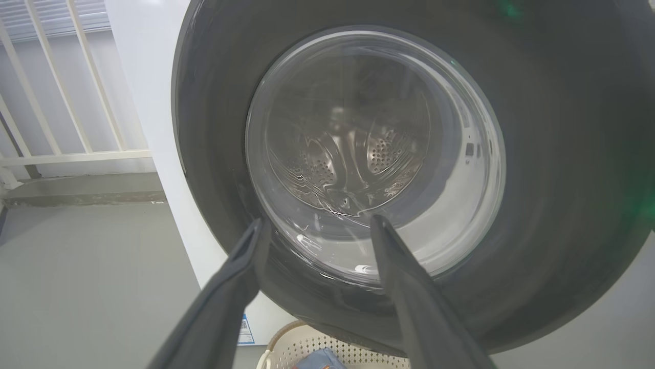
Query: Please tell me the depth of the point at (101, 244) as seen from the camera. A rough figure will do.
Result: around 96cm
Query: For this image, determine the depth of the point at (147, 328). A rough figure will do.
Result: around 64cm
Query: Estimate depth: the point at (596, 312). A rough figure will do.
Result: around 60cm
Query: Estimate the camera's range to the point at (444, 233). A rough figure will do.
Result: around 45cm
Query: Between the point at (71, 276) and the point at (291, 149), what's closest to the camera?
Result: the point at (291, 149)
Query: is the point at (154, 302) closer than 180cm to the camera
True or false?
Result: true
